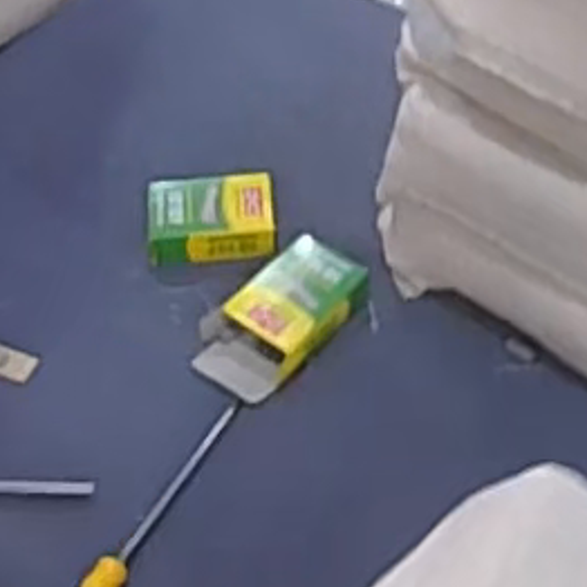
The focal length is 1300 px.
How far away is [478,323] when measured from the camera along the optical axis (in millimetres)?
1147

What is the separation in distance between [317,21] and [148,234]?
0.360 metres

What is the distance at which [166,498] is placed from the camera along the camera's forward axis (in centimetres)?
103.8

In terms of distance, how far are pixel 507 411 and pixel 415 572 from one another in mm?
440

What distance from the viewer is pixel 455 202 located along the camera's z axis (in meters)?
1.074

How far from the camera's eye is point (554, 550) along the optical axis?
2.159 ft

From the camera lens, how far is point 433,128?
1076mm

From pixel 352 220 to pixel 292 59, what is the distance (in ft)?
0.786

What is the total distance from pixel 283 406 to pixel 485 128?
0.933 ft

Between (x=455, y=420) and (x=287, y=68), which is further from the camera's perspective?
(x=287, y=68)

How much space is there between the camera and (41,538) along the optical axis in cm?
101.1

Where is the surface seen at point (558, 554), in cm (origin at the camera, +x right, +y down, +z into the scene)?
(13.2, 12.9, 65.9)

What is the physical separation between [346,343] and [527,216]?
0.201m

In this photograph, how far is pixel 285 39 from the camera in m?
1.409

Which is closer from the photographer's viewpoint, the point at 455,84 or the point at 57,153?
the point at 455,84

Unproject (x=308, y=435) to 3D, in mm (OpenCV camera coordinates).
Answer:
(12, 116, 1079)

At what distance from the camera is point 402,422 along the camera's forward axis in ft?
3.583

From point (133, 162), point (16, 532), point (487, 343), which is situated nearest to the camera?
point (16, 532)

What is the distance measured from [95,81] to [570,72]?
0.616 meters

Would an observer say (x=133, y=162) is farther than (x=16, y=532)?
Yes

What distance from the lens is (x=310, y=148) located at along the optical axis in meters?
1.303

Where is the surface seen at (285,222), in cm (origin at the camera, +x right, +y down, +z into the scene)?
(-0.8, -6.8, 125.4)

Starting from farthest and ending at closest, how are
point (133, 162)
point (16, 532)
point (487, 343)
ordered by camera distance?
point (133, 162)
point (487, 343)
point (16, 532)
